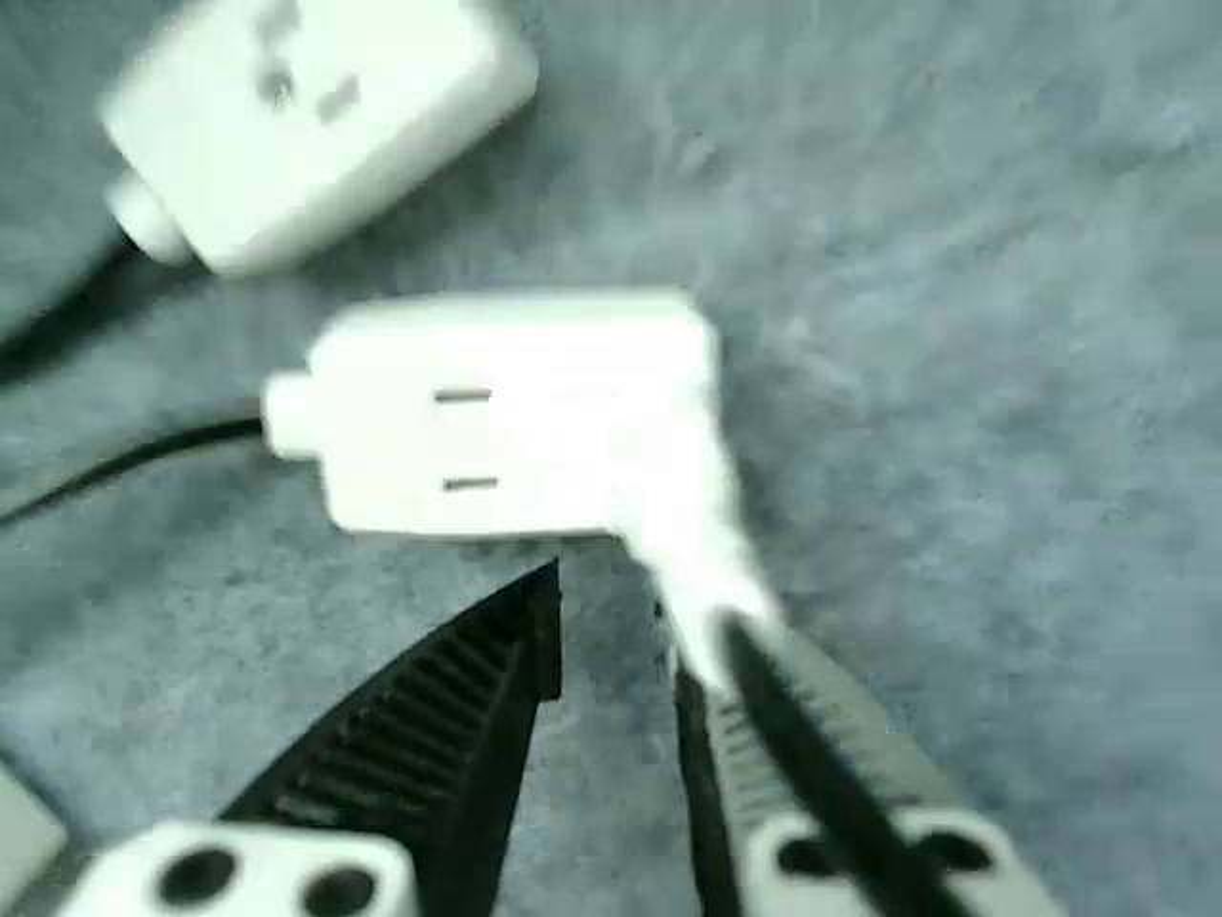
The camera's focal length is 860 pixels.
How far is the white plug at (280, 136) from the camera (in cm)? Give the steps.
Real size ~ 4.1 cm
Edge pixels: (111, 136), (480, 136)
Size in the image = 480 - 111 = 369 px
Distance from the camera = focal length * real size / size in the image = 860 * 4.1 / 369 = 9.6 cm
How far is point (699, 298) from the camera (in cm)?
10.1
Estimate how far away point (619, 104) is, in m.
0.09
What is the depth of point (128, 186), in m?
0.10
